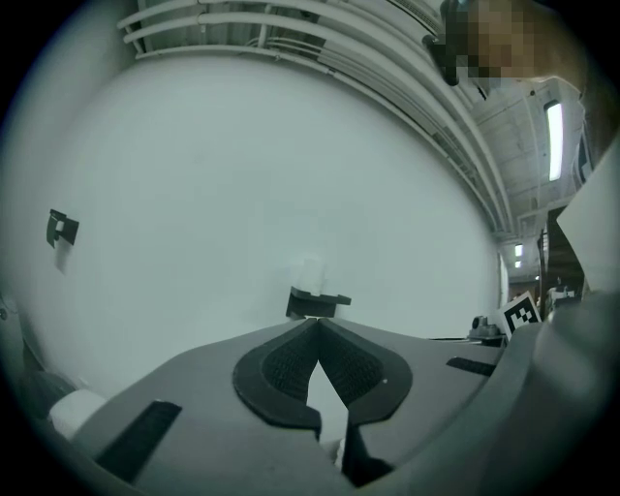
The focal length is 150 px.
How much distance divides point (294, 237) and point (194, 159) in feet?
1.529

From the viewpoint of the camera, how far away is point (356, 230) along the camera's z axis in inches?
22.56

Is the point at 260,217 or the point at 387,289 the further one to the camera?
the point at 387,289

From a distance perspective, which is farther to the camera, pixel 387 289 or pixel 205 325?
pixel 387 289

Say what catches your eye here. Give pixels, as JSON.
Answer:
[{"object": "holder", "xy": [318, 302]}]

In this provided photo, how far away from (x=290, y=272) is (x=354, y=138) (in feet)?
2.511

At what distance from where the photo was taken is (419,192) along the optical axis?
2.635ft

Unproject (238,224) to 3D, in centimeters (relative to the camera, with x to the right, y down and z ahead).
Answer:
(-22.8, -7.2, 42.2)

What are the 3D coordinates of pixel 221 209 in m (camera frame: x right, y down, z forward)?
(-0.284, -0.118, 0.407)

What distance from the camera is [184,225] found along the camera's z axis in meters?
0.361

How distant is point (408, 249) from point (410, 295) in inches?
9.40

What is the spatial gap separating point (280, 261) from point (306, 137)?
55.2 centimetres

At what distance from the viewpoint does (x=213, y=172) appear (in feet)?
1.342

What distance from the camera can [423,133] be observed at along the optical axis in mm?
917

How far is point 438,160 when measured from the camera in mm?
1091

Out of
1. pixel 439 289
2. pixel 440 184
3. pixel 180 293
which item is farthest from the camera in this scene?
pixel 440 184

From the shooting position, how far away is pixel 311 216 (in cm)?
51.2

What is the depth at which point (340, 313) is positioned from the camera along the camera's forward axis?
502mm
